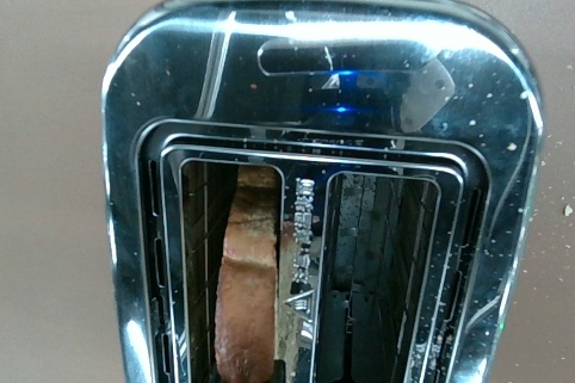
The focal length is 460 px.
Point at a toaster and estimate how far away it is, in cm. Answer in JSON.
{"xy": [387, 102], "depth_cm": 13.9}
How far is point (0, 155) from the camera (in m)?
0.378
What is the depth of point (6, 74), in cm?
35.1
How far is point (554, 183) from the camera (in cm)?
32.1
